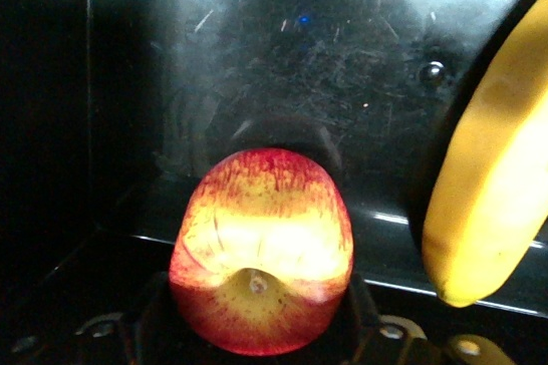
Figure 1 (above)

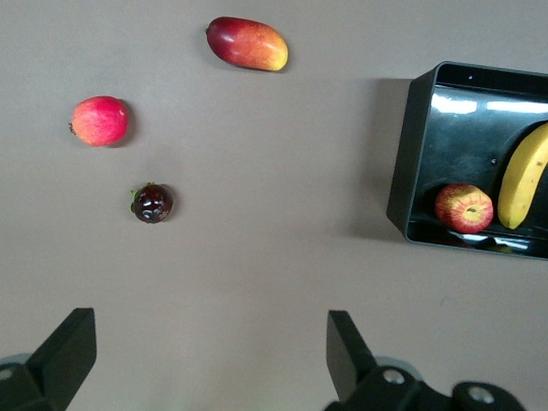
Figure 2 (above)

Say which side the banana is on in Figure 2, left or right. right
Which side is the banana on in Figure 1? right
